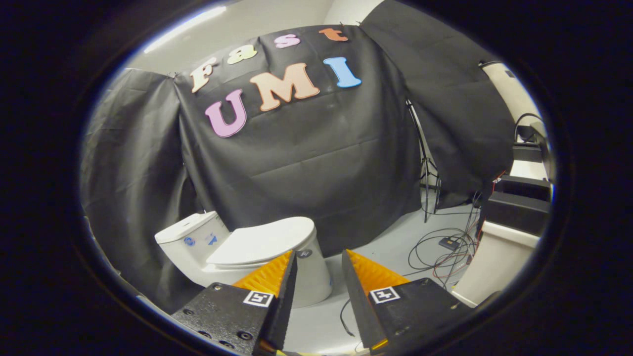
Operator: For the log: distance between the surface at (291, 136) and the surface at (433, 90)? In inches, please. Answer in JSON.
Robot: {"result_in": 40.5}
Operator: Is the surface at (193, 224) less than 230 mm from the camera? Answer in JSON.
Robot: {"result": false}
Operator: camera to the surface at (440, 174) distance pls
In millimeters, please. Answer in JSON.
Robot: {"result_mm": 933}
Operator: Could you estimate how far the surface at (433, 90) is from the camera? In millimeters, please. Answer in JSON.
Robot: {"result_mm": 682}
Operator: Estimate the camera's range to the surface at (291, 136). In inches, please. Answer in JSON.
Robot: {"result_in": 32.3}
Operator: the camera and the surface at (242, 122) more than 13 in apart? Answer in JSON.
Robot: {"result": true}
